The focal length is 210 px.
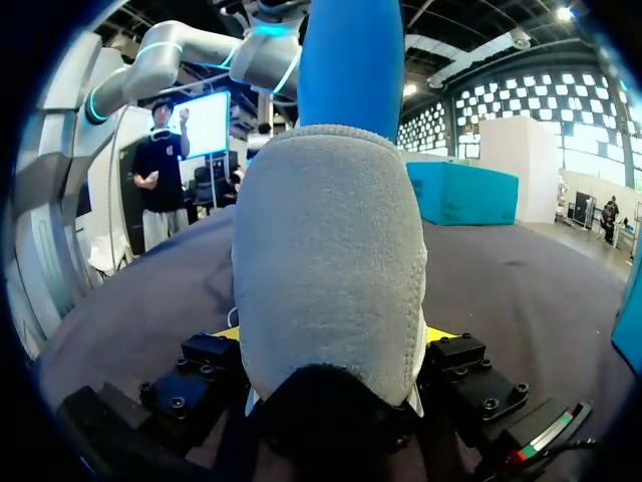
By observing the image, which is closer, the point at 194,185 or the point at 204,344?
the point at 204,344

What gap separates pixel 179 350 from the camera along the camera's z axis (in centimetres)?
11.4

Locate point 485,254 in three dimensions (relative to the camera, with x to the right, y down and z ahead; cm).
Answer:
(23.1, 1.2, 26.6)

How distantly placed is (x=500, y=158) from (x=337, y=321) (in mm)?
5773

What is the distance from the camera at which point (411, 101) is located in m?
5.247

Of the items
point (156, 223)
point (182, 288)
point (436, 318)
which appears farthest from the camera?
point (156, 223)

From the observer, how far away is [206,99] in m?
1.409

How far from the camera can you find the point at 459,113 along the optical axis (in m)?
4.354

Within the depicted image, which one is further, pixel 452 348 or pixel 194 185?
pixel 194 185

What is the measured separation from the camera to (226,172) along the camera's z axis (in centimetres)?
353.7

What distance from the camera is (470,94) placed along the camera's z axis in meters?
3.744

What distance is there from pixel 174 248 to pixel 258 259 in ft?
1.355

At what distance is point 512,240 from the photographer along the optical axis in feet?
1.049

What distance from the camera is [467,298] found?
172mm

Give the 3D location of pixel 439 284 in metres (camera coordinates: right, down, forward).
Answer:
(0.112, 0.040, 0.203)

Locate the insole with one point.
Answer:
(350, 60)

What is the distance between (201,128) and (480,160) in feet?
19.143

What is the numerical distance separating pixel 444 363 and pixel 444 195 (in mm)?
407
